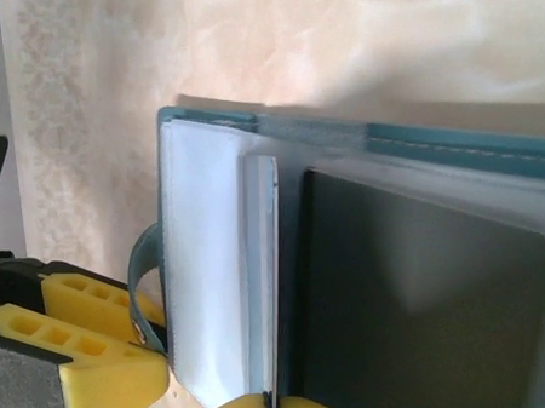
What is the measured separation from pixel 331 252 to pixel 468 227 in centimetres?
3.3

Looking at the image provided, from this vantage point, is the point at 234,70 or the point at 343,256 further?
the point at 234,70

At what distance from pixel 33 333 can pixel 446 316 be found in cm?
14.4

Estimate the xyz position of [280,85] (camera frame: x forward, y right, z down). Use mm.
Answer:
(122, 2, -29)

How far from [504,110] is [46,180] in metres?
0.40

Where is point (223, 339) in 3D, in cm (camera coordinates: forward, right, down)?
(14.2, -1.5, 4.1)

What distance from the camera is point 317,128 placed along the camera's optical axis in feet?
0.35

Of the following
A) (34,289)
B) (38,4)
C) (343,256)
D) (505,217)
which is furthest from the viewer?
(38,4)

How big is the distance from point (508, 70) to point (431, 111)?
1.5 cm

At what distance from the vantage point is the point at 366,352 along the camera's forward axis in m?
0.10

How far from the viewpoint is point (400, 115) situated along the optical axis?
0.09 m

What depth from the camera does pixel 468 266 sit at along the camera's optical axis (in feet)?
0.25

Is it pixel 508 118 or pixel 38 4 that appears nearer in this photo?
pixel 508 118

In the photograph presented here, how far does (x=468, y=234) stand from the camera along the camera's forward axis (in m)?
0.08

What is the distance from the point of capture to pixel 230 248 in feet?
0.44

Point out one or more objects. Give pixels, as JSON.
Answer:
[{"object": "thin blue-white credit card", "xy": [267, 287]}]

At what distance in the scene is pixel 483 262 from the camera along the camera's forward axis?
7.4 centimetres

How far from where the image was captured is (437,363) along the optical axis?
0.08 m
